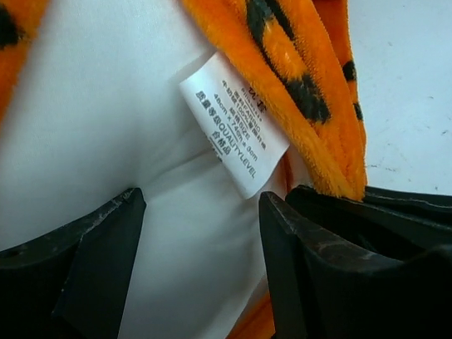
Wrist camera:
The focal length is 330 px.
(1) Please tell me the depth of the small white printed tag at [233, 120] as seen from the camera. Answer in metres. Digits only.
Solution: 0.122
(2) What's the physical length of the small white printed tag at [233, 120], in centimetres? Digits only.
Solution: 5.0
